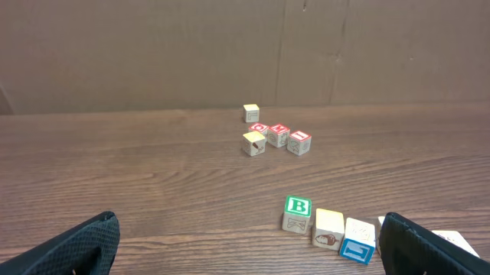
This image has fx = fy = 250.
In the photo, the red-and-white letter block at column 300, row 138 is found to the right of the gripper.
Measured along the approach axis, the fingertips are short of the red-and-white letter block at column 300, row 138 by 31.3 cm.
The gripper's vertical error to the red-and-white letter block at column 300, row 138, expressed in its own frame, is 11.7 cm down.
